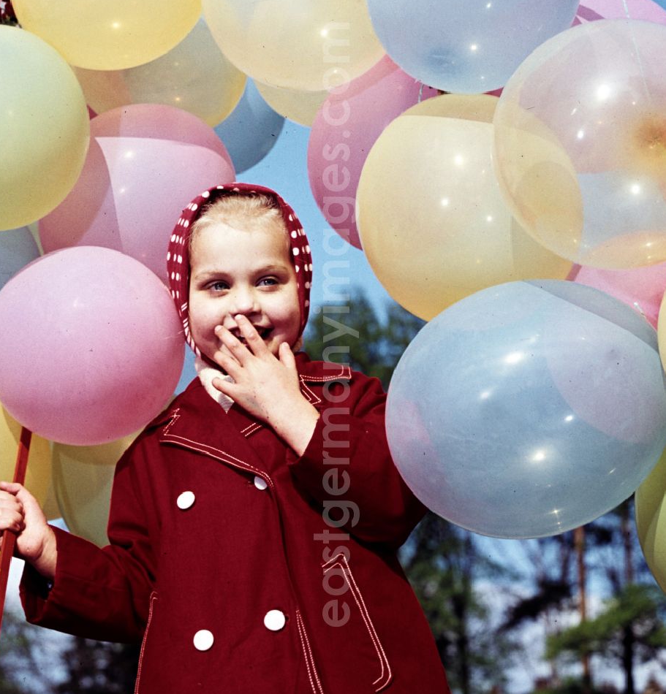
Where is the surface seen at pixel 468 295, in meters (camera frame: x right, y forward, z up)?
(0.24, 1.97, 0.09)

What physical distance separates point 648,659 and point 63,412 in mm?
11027

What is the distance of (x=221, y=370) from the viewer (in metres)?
2.13

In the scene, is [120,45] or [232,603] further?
[120,45]

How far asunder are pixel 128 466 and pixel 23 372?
28 centimetres

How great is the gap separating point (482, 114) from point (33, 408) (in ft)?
3.23

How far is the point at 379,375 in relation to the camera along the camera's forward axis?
11207mm

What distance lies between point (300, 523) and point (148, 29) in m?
1.08

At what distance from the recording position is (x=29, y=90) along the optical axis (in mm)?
2060

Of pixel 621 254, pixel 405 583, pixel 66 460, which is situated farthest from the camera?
pixel 66 460

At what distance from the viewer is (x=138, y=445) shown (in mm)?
2153

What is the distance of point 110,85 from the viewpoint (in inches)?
99.1

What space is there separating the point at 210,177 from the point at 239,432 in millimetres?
628

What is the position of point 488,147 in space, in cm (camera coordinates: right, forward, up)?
(28, 195, 35)

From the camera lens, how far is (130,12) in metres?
2.25

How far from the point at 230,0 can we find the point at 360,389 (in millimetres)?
816

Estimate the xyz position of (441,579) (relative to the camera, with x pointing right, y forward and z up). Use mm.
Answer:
(1172, 11824, -2504)

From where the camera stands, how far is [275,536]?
1924 mm

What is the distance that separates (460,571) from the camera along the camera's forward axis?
12.0 metres

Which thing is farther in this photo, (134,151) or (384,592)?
(134,151)

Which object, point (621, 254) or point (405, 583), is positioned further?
point (405, 583)

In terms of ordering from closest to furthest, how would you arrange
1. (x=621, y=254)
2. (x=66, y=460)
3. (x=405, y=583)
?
(x=621, y=254), (x=405, y=583), (x=66, y=460)

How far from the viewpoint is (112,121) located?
7.81 ft
